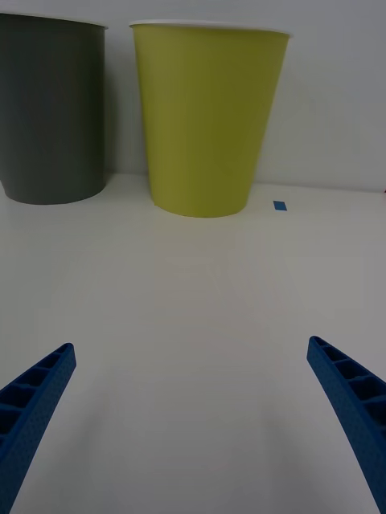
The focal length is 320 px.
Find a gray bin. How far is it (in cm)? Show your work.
Position in the image: (52, 112)
Endpoints: (53, 18), (53, 204)
Apparent size = 204 − 18 = 186 px
Real size ≈ 22.8 cm
Distance = focal length × real size / apparent size = 320 × 22.8 / 186 = 39.2 cm
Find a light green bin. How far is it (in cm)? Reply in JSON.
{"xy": [204, 120], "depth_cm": 37.6}
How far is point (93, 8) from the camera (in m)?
0.46
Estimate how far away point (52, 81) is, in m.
0.39
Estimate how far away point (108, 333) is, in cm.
26.1
